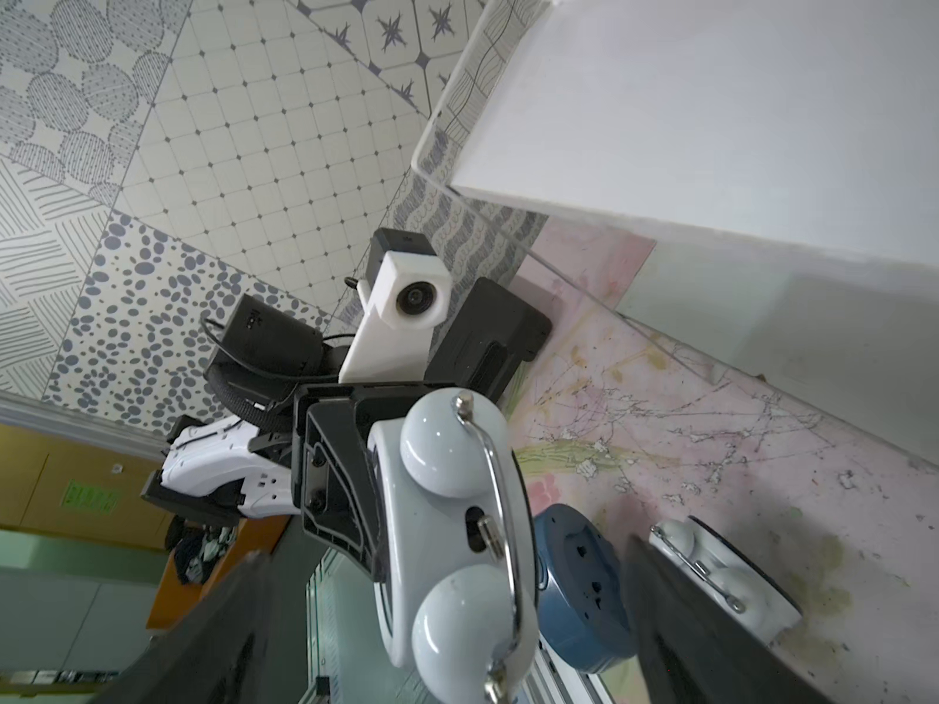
If we only count the gripper's forward direction, how far is the thin metal handle near column 464, row 402 from the fingertips? Answer in centimetres. A rough figure will do.

4 cm

